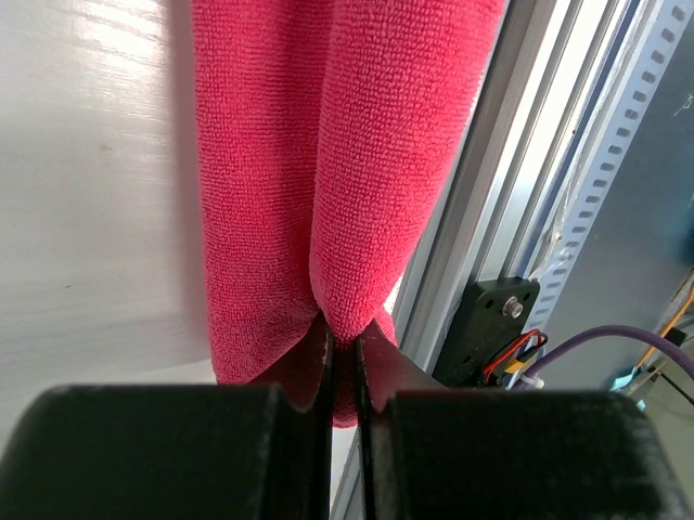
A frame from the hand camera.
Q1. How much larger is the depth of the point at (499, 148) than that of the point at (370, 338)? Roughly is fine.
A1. 102mm

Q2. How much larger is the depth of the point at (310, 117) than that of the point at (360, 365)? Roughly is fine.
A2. 26mm

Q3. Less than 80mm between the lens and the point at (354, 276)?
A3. no

